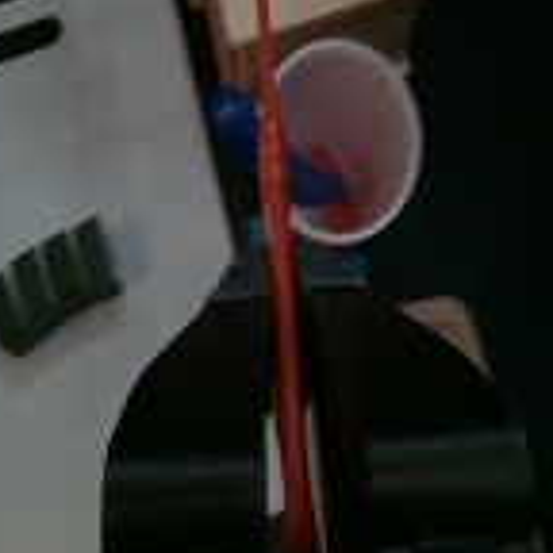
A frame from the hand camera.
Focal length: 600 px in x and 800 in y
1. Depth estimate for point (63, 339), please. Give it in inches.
17.6
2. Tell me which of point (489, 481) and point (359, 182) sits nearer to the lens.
point (489, 481)
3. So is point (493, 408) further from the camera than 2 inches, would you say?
yep
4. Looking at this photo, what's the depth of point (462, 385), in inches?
3.4
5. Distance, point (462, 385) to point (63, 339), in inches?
16.0
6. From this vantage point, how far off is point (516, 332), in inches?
18.4
